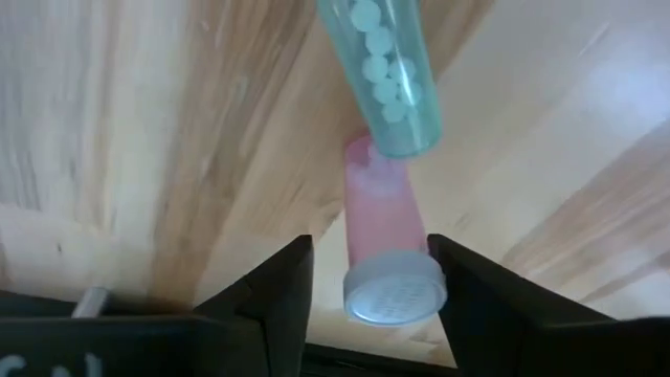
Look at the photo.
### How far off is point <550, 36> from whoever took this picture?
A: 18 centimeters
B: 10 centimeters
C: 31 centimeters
B: 10 centimeters

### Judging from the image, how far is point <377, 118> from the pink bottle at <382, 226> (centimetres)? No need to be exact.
3 centimeters.

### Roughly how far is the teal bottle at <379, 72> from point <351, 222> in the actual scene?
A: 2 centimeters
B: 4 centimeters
B: 4 centimeters

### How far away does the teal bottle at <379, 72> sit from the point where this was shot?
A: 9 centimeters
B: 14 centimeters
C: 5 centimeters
A: 9 centimeters

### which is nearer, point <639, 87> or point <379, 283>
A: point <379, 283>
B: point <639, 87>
A: point <379, 283>

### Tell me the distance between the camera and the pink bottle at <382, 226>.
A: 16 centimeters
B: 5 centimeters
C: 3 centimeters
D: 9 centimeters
D: 9 centimeters

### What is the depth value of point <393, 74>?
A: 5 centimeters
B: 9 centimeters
B: 9 centimeters

